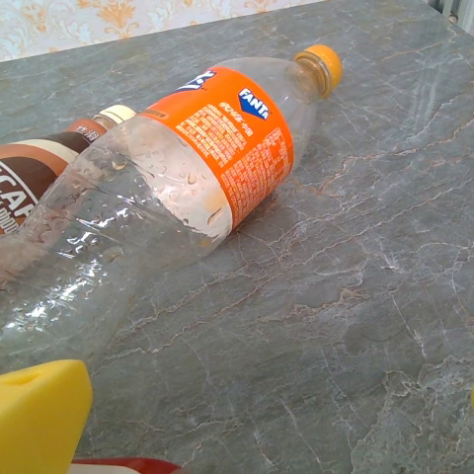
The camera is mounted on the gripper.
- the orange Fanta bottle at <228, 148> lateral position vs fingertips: left 22 millimeters
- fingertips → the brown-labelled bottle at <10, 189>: 158 millimeters
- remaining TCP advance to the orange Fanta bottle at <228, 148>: 95 millimeters
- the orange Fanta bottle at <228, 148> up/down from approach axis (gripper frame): up 33 millimeters
